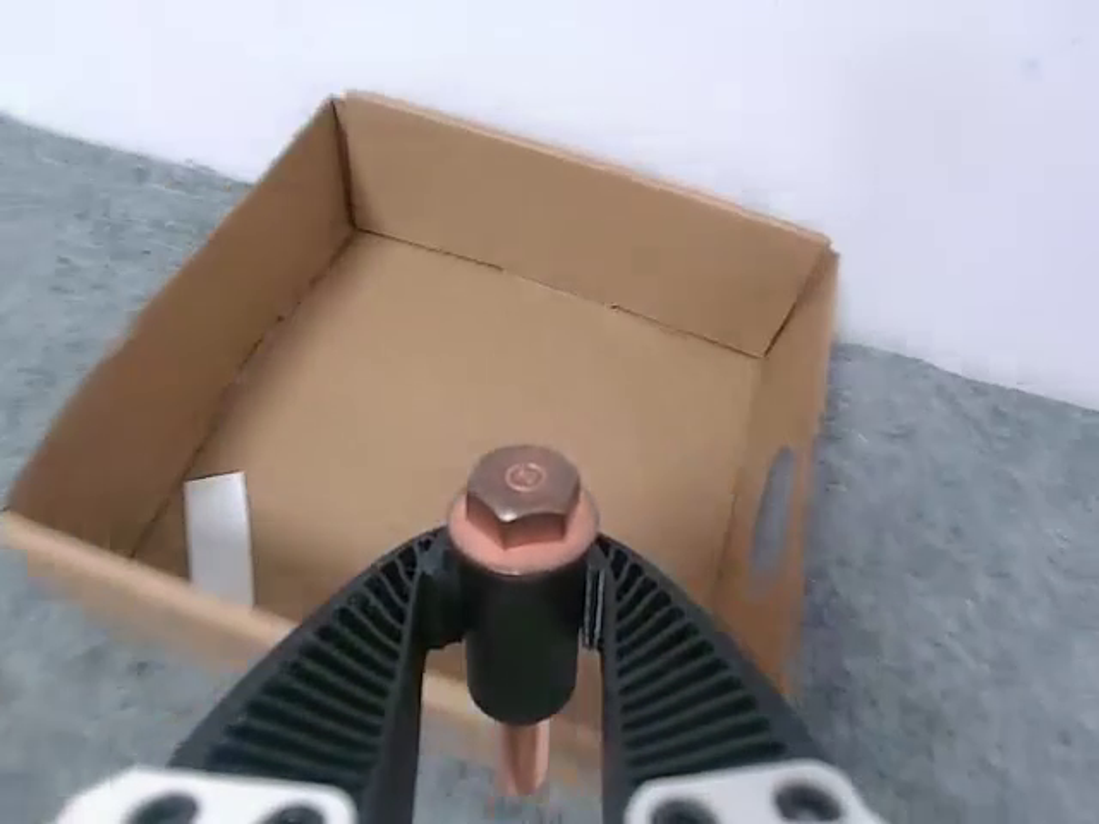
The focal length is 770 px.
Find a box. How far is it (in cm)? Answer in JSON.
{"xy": [437, 290], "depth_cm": 31.5}
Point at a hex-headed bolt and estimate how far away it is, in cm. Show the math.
Location: (524, 488)
Edges: (466, 496), (579, 496)
Size in the image = 579 - 466 = 113 px
Actual size ≈ 1.7 cm
Depth = focal length * actual size / size in the image = 770 * 1.7 / 113 = 11.6 cm
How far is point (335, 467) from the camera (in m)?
0.269
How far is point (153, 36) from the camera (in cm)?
29.5
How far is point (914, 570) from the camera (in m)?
0.284
